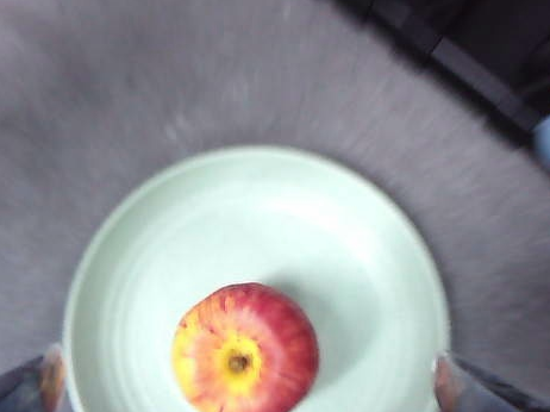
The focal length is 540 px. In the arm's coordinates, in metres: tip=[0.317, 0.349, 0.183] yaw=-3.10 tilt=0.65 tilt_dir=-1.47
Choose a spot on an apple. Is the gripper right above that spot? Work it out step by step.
Apple: at (247, 354)
Where the gripper would land: (260, 386)
Error right in the picture: about -0.005 m
Error up in the picture: about 0.013 m
Picture right, in the arm's axes = (cos(yaw), sin(yaw)) = (cos(-3.10), sin(-3.10)) = (-0.999, -0.042)
Picture up, in the arm's axes = (-sin(yaw), cos(yaw)) = (0.042, -0.999)
Move = error right * picture right + error up * picture up = -0.005 * (-0.999, -0.042) + 0.013 * (0.042, -0.999) = (0.006, -0.013) m
New position = tip + move = (0.317, 0.349) + (0.006, -0.013) = (0.323, 0.336) m
Length of the move = sqrt(0.006^2 + (-0.013)^2) = 0.014 m
Lined up (within 0.02 m)? 0.014 < 0.02, so yes
